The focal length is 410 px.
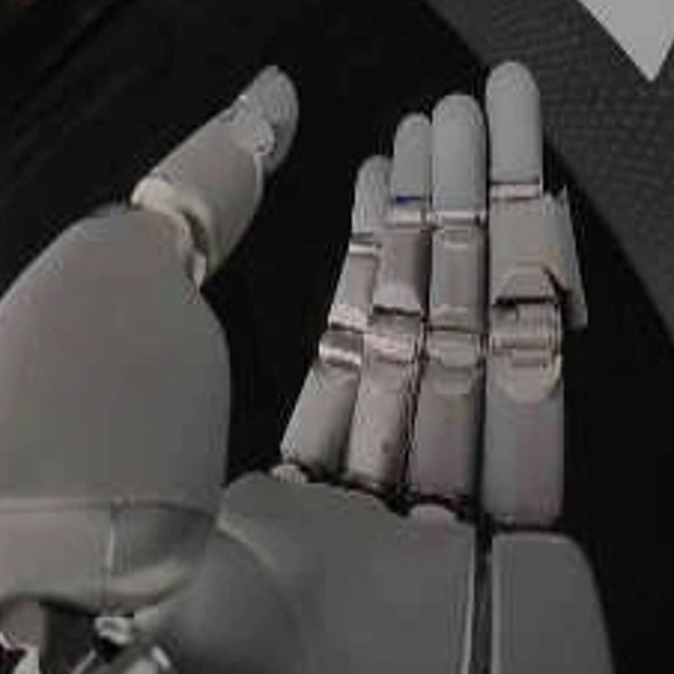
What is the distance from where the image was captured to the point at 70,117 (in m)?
0.95

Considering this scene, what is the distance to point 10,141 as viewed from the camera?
1017mm

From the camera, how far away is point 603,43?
0.654ft

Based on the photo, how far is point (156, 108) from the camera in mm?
874

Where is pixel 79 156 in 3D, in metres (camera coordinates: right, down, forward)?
(-0.696, -0.379, 0.911)

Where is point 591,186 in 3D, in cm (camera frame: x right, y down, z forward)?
(20.8, -8.6, 28.9)

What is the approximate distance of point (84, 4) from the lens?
0.91 meters

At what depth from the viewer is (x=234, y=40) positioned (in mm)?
837

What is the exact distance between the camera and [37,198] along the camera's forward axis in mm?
920

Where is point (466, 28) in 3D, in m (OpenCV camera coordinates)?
(0.132, -0.225, 0.334)

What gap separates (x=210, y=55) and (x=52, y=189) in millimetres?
543

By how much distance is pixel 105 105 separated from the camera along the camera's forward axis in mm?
925

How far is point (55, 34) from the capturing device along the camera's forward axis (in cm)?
93.0
